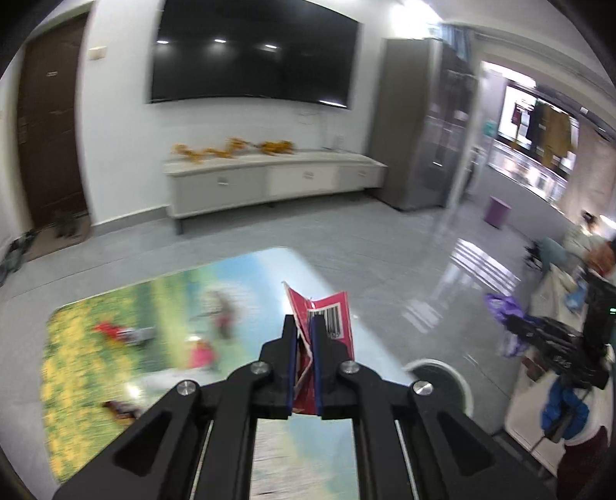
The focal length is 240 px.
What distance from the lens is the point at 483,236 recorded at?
7.007ft

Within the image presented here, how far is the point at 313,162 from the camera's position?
5.394 feet

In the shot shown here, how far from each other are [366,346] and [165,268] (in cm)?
110.0

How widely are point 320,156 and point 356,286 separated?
1.072 metres

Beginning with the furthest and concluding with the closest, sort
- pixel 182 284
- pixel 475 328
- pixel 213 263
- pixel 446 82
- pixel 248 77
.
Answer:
pixel 446 82 → pixel 248 77 → pixel 475 328 → pixel 213 263 → pixel 182 284

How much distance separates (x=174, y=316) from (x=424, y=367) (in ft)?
2.047

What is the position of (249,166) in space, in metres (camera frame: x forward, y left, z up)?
(1.377, 0.360, 0.516)

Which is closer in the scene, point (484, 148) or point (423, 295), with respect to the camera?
point (423, 295)

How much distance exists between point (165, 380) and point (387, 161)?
230.6 cm

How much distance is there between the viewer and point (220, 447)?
0.133 ft

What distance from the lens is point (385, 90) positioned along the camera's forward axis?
1799 mm

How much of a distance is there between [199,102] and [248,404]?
164.9 centimetres

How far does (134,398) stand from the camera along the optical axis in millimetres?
207

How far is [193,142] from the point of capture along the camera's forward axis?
132.4 centimetres

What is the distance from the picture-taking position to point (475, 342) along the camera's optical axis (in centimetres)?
92.7

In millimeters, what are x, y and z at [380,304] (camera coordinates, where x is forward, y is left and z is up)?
(1085, -347, -262)

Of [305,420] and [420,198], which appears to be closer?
[305,420]

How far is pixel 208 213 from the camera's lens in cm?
158.7

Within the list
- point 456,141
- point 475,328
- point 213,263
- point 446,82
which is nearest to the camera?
point 213,263

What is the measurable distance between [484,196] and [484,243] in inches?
73.40

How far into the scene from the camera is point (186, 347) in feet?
0.977

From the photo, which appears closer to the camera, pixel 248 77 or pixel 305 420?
pixel 305 420

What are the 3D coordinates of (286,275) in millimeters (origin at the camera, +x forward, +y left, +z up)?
(462, 41, -51)
